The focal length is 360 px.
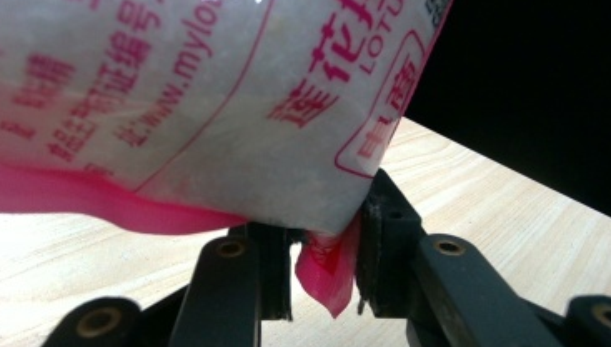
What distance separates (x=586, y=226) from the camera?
0.839 ft

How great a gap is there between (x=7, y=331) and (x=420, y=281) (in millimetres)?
141

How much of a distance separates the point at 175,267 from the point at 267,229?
100 millimetres

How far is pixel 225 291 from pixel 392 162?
237mm

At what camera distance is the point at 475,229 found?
0.751ft

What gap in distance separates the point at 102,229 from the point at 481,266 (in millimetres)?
165

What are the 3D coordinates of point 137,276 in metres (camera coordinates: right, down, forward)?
(-0.072, 0.044, 0.152)

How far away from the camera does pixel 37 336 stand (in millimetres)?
123

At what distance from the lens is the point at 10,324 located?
124mm

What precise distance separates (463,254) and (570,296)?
6.71 inches

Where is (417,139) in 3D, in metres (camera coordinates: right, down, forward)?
(0.099, -0.030, 0.325)

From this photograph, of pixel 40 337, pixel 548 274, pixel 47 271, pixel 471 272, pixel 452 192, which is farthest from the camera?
pixel 452 192

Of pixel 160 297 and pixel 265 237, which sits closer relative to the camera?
pixel 265 237

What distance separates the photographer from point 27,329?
0.407ft

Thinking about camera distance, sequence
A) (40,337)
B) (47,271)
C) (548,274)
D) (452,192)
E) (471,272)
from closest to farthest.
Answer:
(471,272) → (40,337) → (47,271) → (548,274) → (452,192)

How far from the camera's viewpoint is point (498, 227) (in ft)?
0.770

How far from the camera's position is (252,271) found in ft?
0.213

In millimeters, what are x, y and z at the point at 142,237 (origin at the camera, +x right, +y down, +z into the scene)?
(-78, 31, 169)

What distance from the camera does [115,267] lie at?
153 millimetres

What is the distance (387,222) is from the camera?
0.075 metres

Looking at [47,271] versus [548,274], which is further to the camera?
[548,274]

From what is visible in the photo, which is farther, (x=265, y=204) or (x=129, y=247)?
(x=129, y=247)

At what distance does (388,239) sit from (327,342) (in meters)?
0.087
